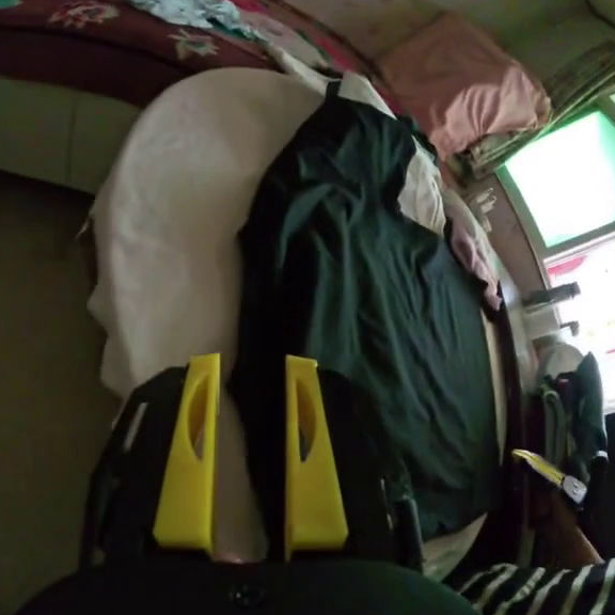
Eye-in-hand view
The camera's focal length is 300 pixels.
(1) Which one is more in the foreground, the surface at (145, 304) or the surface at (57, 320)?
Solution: The surface at (145, 304).
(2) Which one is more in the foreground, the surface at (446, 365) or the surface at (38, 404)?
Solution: The surface at (446, 365).
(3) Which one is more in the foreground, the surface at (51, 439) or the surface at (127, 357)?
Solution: The surface at (127, 357).
